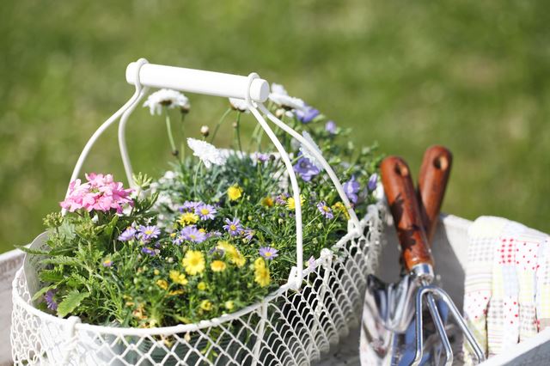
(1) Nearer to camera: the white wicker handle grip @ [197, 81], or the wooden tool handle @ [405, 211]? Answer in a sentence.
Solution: Between the white wicker handle grip @ [197, 81] and the wooden tool handle @ [405, 211], the one closer to the camera is the white wicker handle grip.
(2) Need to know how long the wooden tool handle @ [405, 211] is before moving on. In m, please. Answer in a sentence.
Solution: The span of the wooden tool handle @ [405, 211] along its longest direction is 0.118 metres.
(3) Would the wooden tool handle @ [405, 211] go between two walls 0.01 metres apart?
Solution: no
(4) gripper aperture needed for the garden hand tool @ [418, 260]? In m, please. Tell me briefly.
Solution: The garden hand tool @ [418, 260] is approximately 0.084 metres in width.
